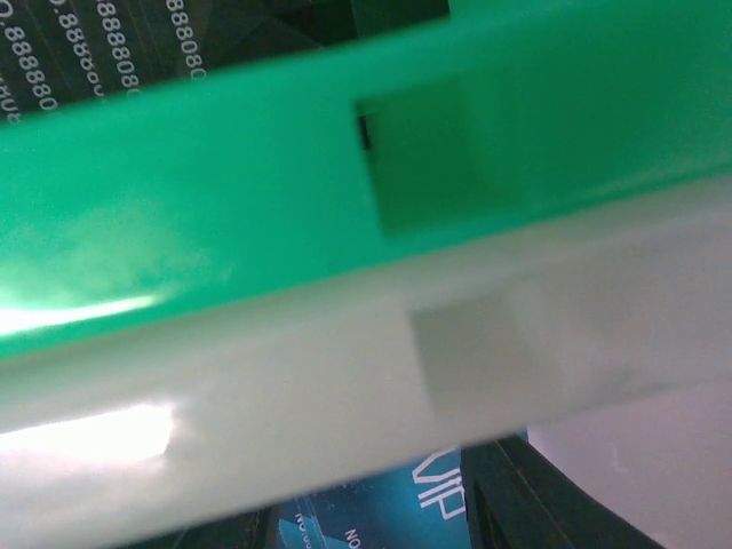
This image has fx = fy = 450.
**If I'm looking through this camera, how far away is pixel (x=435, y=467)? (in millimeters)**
Approximately 107 mm.

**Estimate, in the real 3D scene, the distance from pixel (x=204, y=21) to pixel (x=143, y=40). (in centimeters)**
Approximately 1.2 cm.

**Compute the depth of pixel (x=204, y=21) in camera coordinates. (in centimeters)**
Approximately 8.2 cm.

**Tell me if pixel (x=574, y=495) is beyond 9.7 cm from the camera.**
Nope.

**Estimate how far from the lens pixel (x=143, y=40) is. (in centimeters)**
Approximately 8.2 cm.

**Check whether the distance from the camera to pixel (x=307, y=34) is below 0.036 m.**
Nope.

